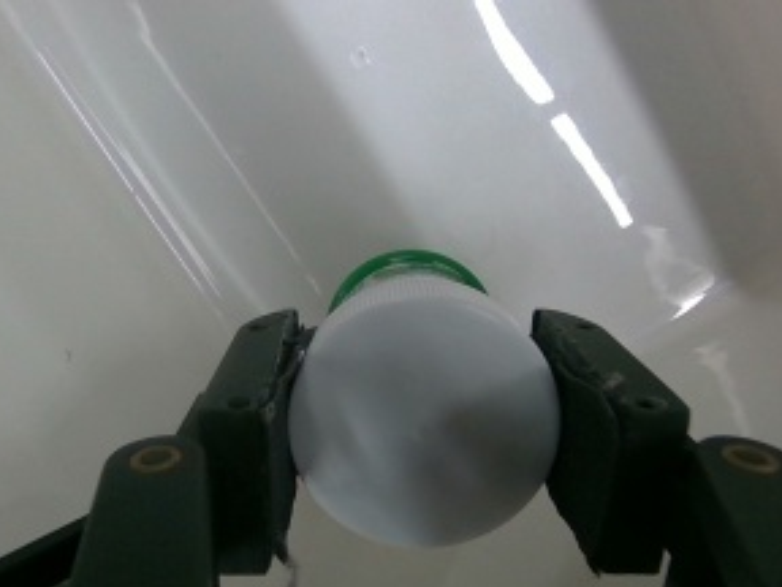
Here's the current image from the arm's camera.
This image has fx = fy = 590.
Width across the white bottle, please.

~0.039 m

